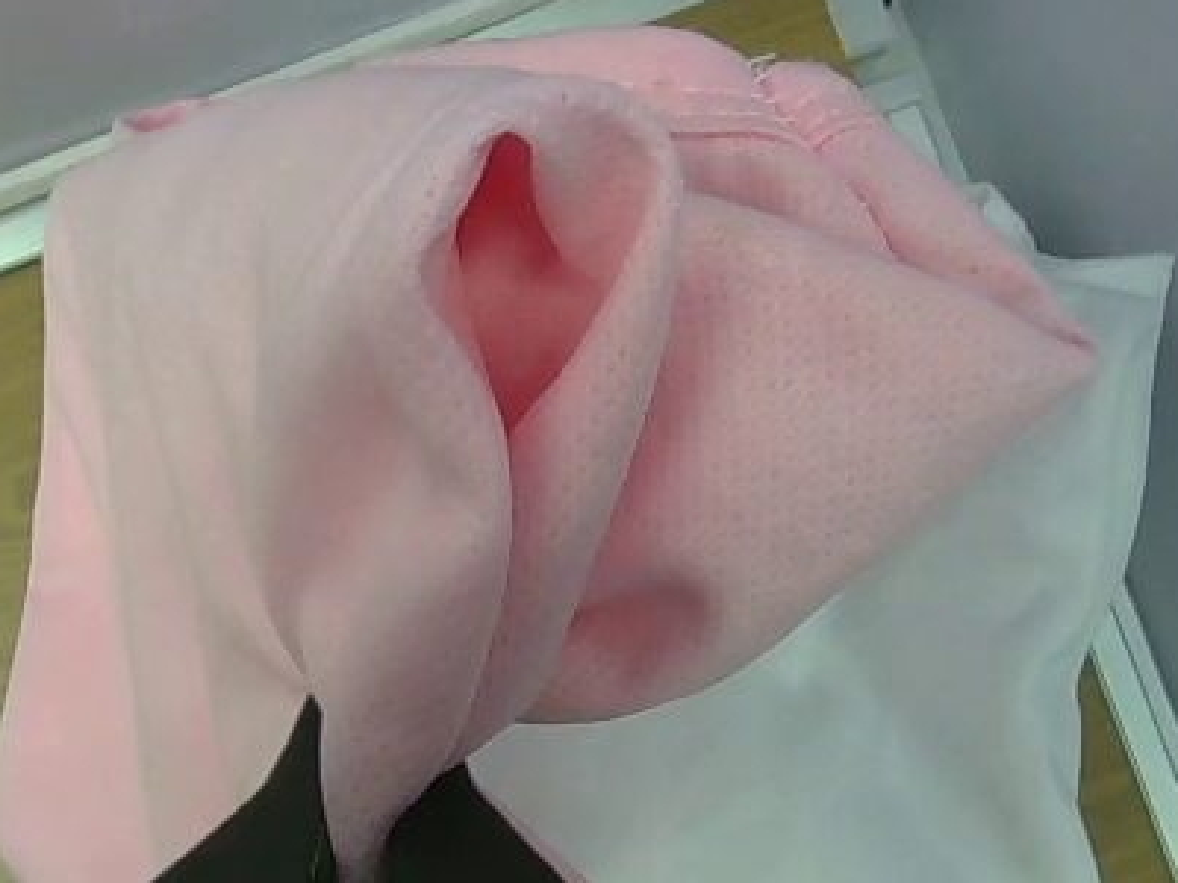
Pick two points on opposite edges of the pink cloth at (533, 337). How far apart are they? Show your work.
True span ≈ 14.9 cm
Edges: (22, 630), (891, 133)
Span in pixels = √((891 − 22)² + (630 − 133)²) = 1001 px
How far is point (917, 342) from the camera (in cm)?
12.1
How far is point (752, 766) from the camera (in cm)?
28.1
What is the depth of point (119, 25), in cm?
28.3
